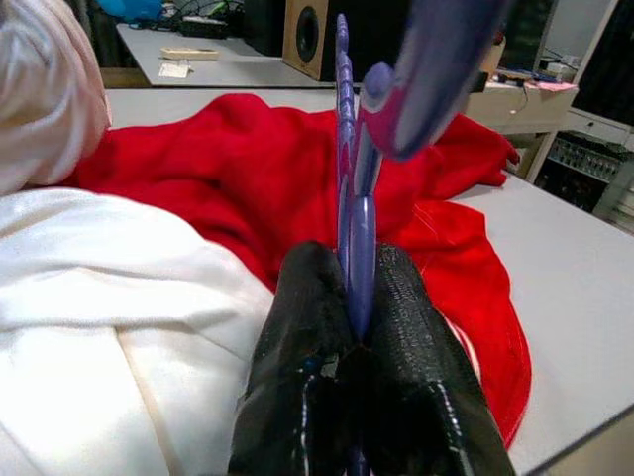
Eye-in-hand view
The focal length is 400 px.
more distant: the surface at column 284, row 285 or the surface at column 563, row 243: the surface at column 563, row 243
the surface at column 442, row 250 depth from viewpoint: 30.0 cm
more distant of the surface at column 126, row 175 / the surface at column 233, row 57: the surface at column 233, row 57
lens-to-surface at column 48, row 158 distance: 22.3 cm
Euclidean distance the surface at column 442, row 250 to the surface at column 48, row 158: 26.1 cm
